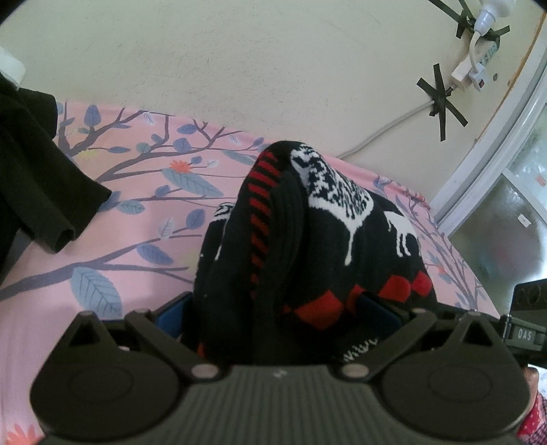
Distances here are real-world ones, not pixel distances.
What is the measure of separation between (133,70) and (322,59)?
0.288 meters

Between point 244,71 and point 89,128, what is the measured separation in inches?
9.14

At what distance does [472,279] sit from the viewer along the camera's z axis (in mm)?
463

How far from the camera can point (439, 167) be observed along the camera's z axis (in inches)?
23.10

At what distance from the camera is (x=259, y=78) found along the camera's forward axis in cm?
32.7

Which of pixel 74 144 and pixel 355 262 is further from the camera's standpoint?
pixel 74 144

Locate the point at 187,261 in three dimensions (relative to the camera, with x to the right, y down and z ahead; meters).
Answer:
(-0.065, 0.020, 0.175)

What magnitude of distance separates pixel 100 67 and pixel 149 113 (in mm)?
115

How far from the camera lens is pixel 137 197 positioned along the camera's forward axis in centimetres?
19.5

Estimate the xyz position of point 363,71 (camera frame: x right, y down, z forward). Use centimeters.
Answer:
(15.2, -28.7, 35.9)

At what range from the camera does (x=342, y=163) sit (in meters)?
0.479

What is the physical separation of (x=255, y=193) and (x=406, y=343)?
3.31 inches

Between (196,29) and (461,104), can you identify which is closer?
(196,29)

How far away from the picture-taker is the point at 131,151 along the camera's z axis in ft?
0.788

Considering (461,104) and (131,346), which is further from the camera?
(461,104)

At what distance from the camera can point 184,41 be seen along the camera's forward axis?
0.821 feet

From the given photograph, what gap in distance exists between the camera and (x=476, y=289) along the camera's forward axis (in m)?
0.429

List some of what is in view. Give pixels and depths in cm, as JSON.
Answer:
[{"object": "pink floral sheet", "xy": [112, 260], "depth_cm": 14.1}]
